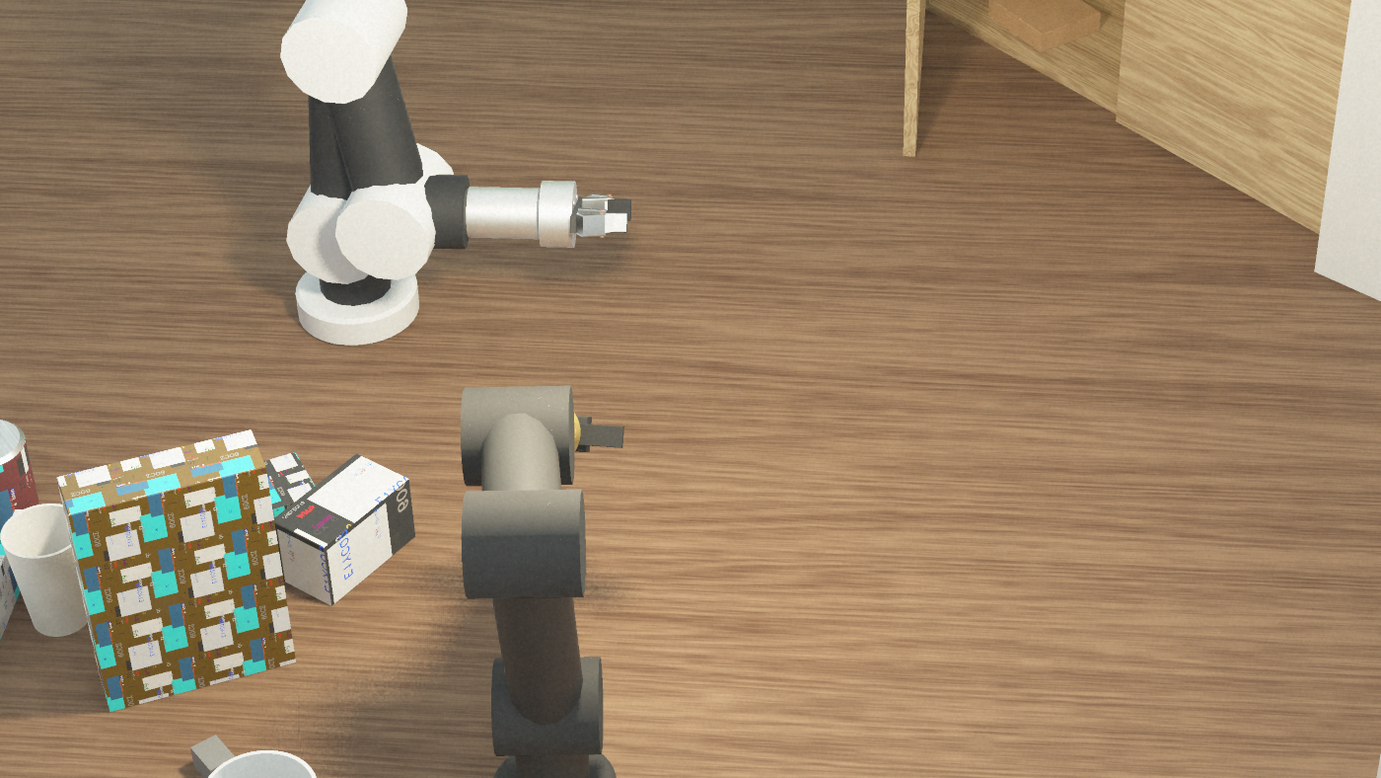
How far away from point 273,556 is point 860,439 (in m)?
0.629

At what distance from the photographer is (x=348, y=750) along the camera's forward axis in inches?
97.44

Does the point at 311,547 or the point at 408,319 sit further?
the point at 408,319

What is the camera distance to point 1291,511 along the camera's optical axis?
2.693m

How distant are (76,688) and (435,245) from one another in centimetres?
58.5

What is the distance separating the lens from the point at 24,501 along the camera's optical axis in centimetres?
267.4

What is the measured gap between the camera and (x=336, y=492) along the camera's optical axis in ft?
8.657

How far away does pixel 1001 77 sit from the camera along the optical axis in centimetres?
331.7

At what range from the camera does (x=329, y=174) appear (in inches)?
111.56

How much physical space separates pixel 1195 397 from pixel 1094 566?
282 millimetres

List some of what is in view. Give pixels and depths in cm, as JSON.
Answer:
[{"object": "cup", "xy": [45, 569], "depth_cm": 253.6}, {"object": "block", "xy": [209, 755], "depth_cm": 244.3}]

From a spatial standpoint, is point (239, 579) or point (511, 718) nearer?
point (511, 718)

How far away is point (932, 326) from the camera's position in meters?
2.939

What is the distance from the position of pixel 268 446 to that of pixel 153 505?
1.352 ft

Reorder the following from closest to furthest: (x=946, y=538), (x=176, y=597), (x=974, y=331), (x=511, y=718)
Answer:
1. (x=511, y=718)
2. (x=176, y=597)
3. (x=946, y=538)
4. (x=974, y=331)

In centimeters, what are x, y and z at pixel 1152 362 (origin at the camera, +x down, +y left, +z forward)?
(-2.7, -47.3, 288.1)

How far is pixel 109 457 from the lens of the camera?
2.804 meters

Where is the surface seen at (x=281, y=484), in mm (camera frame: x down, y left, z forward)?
(92, 394, 2710)
